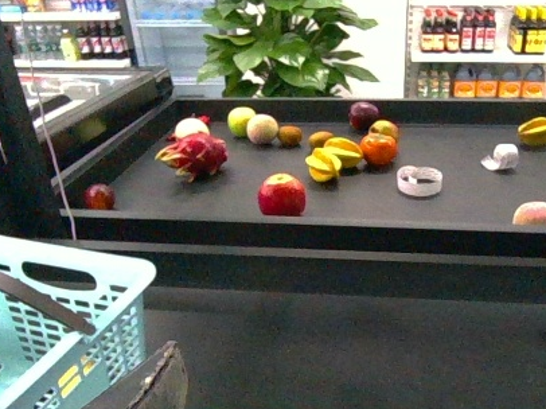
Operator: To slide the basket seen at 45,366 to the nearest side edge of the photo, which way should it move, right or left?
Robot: left
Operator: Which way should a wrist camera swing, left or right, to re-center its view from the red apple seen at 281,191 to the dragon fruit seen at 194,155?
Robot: left
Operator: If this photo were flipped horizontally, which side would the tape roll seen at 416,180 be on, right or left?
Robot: left
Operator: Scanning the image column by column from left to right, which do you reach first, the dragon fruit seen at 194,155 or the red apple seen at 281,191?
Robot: the dragon fruit
